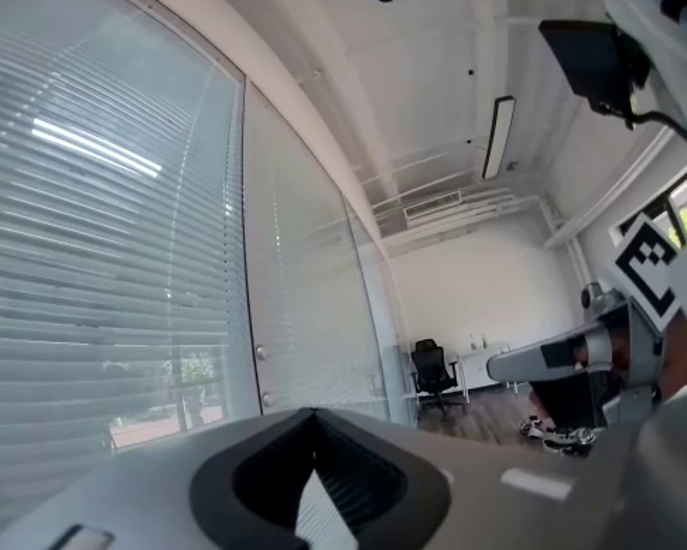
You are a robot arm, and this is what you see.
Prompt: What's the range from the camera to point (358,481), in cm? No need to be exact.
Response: Its depth is about 6 cm.

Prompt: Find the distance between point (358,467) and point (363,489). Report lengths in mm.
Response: They're about 9 mm apart.

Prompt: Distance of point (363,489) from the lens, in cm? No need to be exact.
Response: The depth is 5 cm.

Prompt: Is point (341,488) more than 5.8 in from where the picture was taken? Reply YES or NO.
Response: NO.

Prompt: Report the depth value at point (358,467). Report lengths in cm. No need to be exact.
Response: The depth is 6 cm.

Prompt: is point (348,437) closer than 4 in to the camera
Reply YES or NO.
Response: YES.

